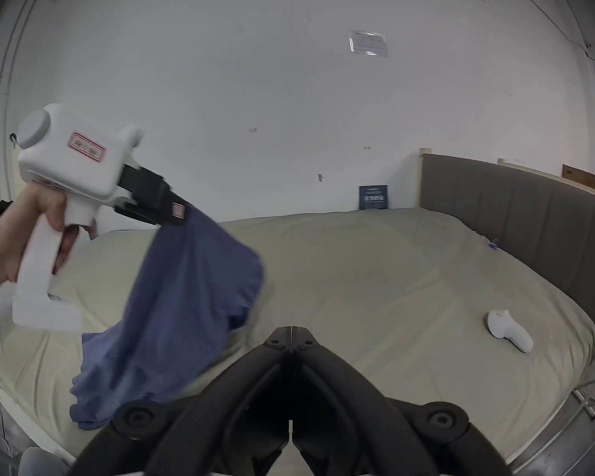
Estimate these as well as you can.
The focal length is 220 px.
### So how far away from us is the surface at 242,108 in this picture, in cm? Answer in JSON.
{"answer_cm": 98.8}

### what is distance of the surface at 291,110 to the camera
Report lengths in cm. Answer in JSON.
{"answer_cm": 101.1}

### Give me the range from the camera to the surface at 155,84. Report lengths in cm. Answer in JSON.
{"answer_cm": 87.4}

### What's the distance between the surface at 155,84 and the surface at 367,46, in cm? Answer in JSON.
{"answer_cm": 122.4}

